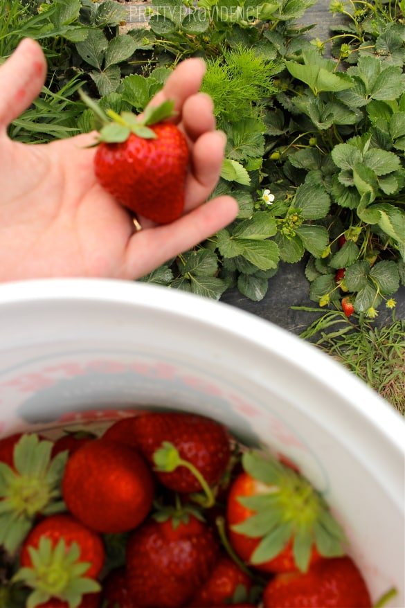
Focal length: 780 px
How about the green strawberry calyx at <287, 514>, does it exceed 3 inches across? No
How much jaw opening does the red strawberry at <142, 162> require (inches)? 1.6 inches
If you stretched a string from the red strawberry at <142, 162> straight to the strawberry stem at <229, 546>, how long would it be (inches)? 6.3 inches
